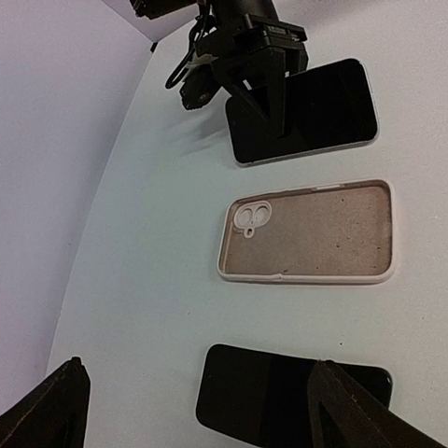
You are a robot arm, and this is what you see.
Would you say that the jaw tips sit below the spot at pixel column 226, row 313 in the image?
Yes.
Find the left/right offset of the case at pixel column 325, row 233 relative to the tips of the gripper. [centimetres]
Right by 9.4 cm.
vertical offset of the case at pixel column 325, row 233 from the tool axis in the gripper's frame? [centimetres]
Down by 2.0 cm.
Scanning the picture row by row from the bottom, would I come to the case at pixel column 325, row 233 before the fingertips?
No.
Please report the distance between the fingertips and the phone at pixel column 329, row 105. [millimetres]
Approximately 239 mm.
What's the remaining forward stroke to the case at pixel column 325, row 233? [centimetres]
Approximately 14.0 cm.
